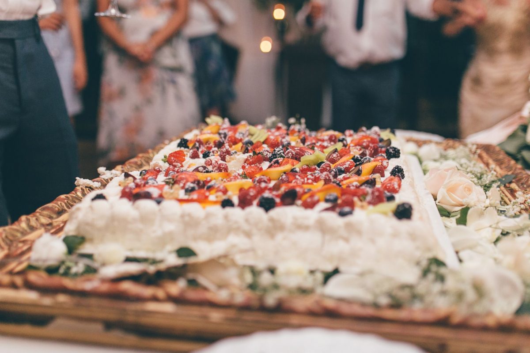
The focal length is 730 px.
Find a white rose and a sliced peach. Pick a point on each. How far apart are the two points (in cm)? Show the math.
White rose: pixel (459, 192), depth ≈ 98.5 cm
Sliced peach: pixel (323, 191), depth ≈ 90.9 cm
Gap across the image ≈ 19.0 cm
Depth gap = 98.5 - 90.9 = 7.6 cm
Total distance = sqrt(gap across the image^2 + depth gap^2) = sqrt(19.0^2 + 7.6^2) = 20.5 cm
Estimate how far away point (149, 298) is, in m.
0.772
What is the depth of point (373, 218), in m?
0.836
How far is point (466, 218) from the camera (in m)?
0.962
